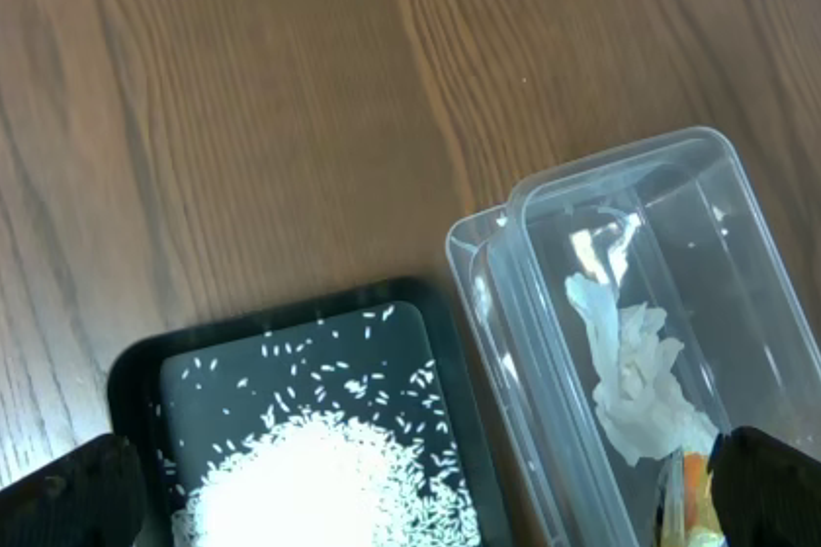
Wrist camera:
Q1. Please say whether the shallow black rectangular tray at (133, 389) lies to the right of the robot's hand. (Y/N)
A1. N

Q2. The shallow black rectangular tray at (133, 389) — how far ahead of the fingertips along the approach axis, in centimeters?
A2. 21.4

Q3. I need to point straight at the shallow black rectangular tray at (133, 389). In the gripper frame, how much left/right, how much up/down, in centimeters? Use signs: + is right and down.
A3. [-16.4, 16.1]

